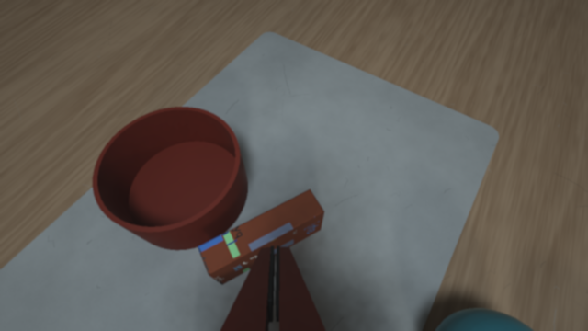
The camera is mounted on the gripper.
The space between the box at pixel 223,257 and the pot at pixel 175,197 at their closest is 0.014 metres.
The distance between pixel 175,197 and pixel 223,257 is 0.088 metres.
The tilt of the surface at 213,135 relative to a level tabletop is 89°.
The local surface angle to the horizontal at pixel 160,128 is 89°.
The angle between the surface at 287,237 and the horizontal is 90°.
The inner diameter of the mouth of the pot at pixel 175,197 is 0.100 metres.
